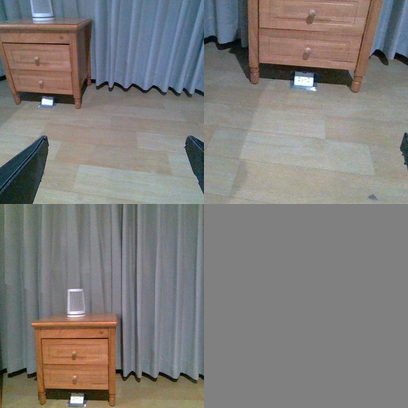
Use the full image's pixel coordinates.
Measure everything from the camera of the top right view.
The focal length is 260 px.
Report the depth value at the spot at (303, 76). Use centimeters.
109.9 centimeters.
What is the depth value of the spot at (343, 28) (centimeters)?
90.7 centimeters.
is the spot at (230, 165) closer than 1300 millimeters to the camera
Yes.
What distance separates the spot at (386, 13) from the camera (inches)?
46.4 inches.
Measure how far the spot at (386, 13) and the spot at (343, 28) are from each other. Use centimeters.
37.7 centimeters.
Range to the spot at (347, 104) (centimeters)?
101.7 centimeters.
